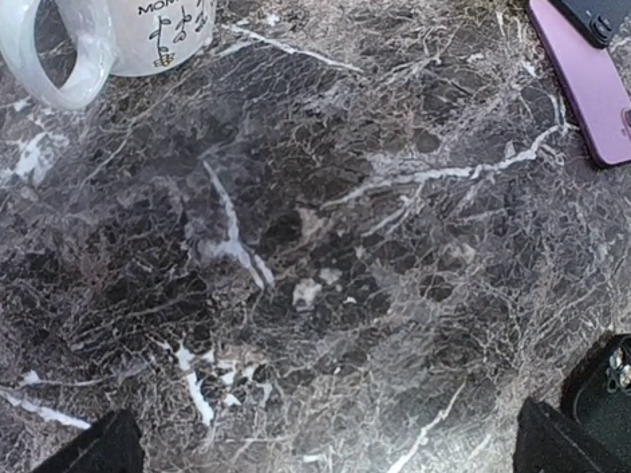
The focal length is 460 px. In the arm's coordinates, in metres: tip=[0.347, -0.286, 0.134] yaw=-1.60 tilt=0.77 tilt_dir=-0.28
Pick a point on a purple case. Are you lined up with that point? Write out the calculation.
Purple case: pixel (611, 123)
Where the gripper would land, going straight down: (268, 391)
Error right in the picture ≈ 0.247 m
Error up in the picture ≈ 0.164 m
Picture right, in the arm's axes = (cos(yaw), sin(yaw)) = (cos(-1.60), sin(-1.60)) = (-0.029, -1.000)
Picture up, in the arm's axes = (-sin(yaw), cos(yaw)) = (1.000, -0.029)
Move = error right × picture right + error up × picture up = 0.247 × (-0.029, -1.000) + 0.164 × (1.000, -0.029) = (0.157, -0.252) m
New position = tip + move = (0.347, -0.286) + (0.157, -0.252) = (0.504, -0.538) m
Length of the move = √(0.157² + (-0.252)²) = 0.297 m
Lined up (within 0.02 m)? 0.297 ≥ 0.02, so no
